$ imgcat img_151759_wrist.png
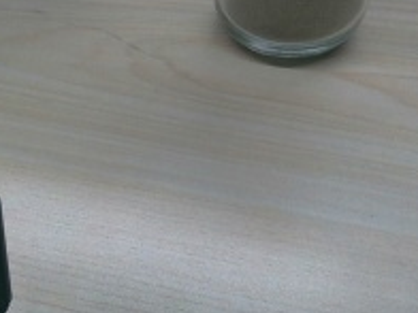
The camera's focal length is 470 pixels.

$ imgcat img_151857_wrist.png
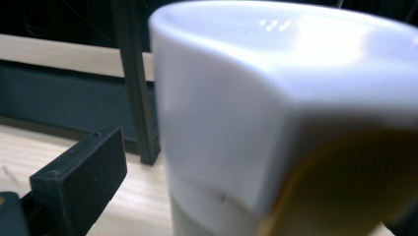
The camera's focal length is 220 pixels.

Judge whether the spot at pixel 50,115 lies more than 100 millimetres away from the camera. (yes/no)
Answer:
yes
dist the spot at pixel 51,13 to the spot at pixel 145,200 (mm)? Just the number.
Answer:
1446
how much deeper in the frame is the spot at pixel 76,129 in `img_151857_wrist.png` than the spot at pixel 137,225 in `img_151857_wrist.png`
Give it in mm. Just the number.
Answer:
77
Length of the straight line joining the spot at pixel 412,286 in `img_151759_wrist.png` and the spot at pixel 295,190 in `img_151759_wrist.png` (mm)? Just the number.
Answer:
55
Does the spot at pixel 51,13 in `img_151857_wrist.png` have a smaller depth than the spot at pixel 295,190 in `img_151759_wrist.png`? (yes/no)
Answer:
no
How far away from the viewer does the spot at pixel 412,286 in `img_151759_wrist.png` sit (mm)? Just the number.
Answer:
164
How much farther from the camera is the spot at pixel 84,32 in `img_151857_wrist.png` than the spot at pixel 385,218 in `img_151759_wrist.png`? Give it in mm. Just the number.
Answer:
1091
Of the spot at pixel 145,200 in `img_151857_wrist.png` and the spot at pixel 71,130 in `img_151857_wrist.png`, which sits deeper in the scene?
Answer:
spot at pixel 71,130 in `img_151857_wrist.png`
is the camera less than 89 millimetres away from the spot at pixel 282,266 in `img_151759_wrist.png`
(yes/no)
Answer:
no
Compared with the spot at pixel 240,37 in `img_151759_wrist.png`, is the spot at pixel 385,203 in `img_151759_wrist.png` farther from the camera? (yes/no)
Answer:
no
